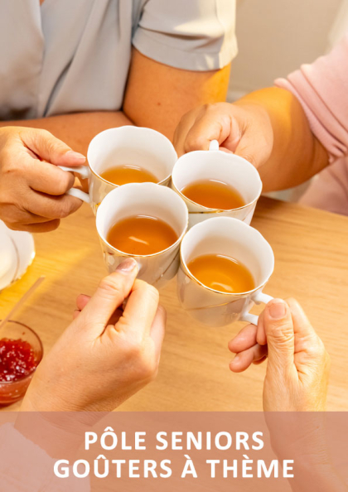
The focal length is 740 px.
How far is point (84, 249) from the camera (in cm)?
78.0
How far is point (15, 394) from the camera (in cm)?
63.9
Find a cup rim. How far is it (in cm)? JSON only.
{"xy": [215, 291], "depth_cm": 57.3}
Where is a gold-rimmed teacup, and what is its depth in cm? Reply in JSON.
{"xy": [123, 155], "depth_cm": 69.9}
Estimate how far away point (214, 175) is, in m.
0.68
